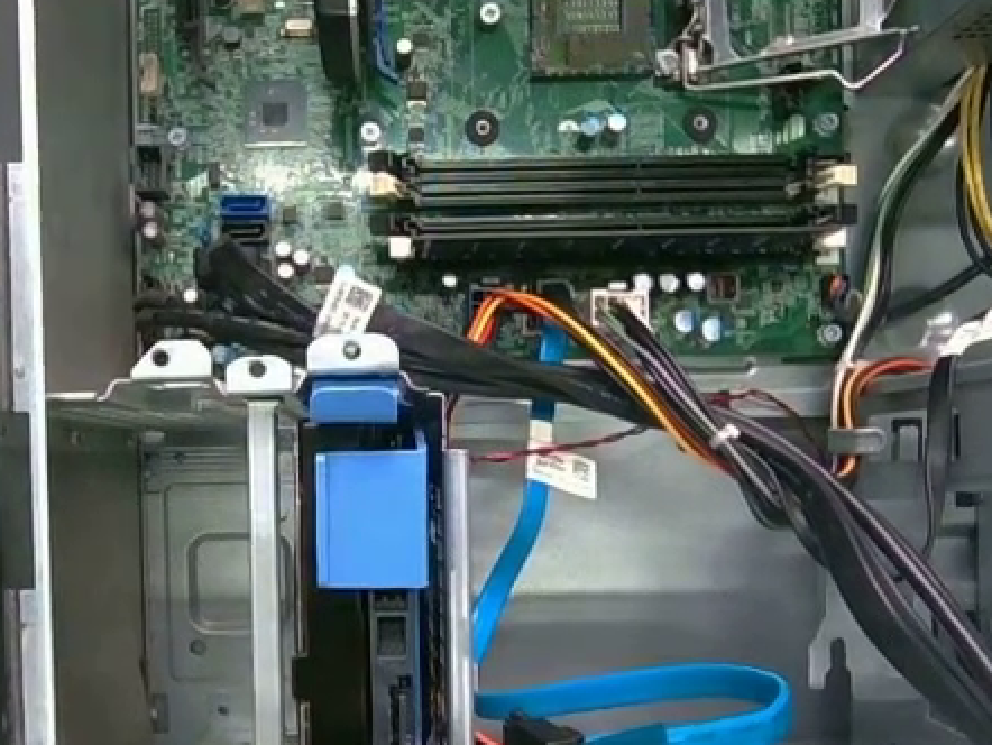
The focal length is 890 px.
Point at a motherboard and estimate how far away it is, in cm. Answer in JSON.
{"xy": [447, 115], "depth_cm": 30.7}
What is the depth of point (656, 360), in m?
0.260
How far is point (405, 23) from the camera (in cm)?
30.7
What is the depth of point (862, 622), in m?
0.211
